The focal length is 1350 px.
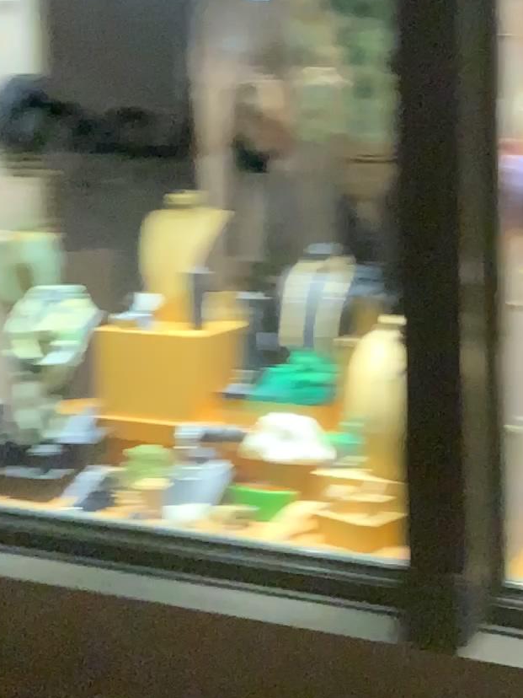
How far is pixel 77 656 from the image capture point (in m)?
4.07

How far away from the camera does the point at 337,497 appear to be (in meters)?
4.19

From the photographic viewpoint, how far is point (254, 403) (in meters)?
4.68

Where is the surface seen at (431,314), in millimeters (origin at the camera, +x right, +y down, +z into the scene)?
(426, -85, 3382)

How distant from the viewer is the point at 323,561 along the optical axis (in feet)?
12.4

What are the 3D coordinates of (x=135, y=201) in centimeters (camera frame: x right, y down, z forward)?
(-47, -54, 496)

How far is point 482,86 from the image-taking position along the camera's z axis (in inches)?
125

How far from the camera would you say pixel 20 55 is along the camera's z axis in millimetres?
4597

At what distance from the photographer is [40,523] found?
4249 mm

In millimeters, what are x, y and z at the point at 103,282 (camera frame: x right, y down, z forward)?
(-575, -242, 4943)

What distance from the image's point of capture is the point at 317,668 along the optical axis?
3653 millimetres

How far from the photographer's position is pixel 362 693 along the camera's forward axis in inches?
141
